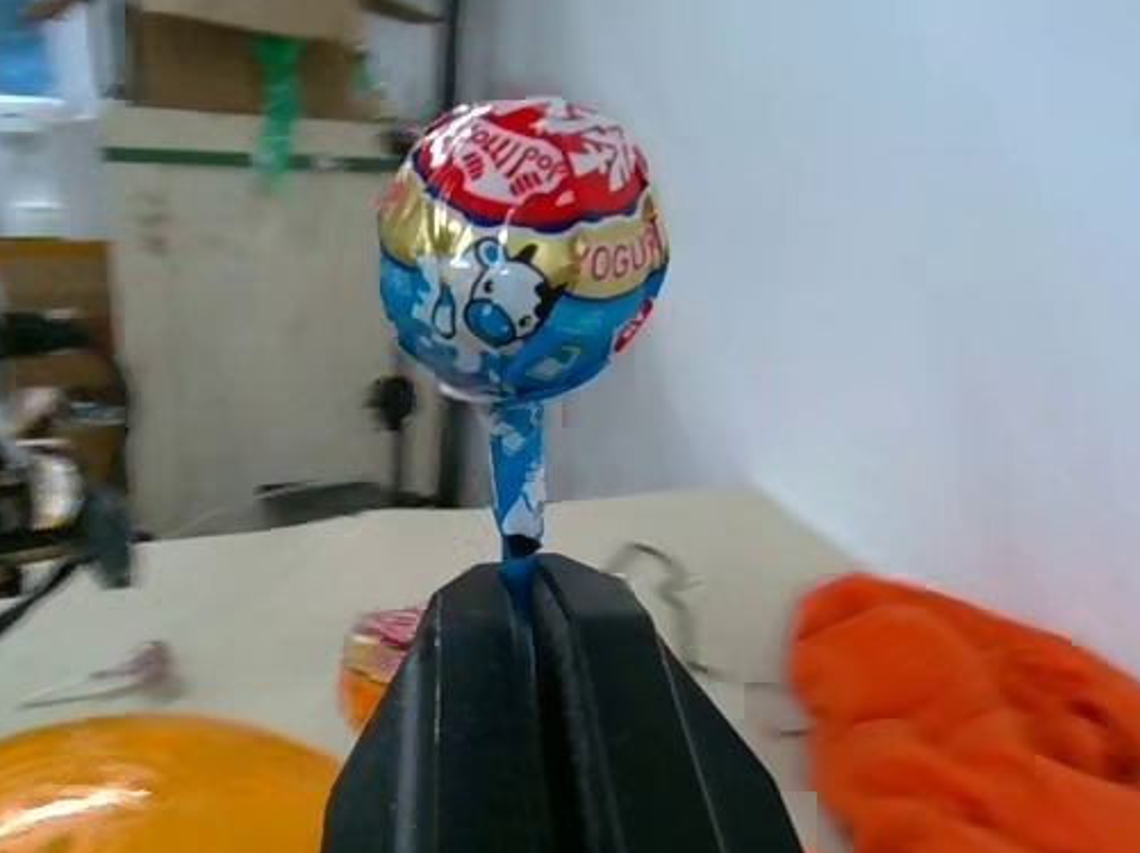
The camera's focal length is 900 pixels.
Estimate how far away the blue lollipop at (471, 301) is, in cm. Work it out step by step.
Actual span ≈ 2.8 cm
Edge pixels: (380, 258), (606, 365)
Apparent span = √((606 − 380)² + (365 − 258)²) = 250 px
Depth = focal length × actual span / apparent span = 900 × 2.8 / 250 = 10.1 cm
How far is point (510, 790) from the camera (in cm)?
6.2
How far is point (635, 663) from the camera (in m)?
0.075
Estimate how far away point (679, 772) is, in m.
0.065
